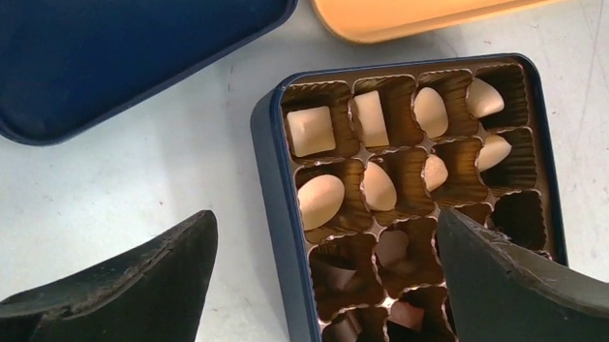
Input: If I'm looking into the lens and want the brown insert at 343,273 moved next to the dark blue lid at 72,20, do I move it to my right or left?
Output: right
Input: To push the brown insert at 343,273 toward the dark blue lid at 72,20, which side of the brown insert at 343,273 does my hand go on, right or left, from the camera's view?
Output: right
Input: Suppose the image is a map with north at the top. Is the brown insert at 343,273 north of the dark blue lid at 72,20?
Output: no
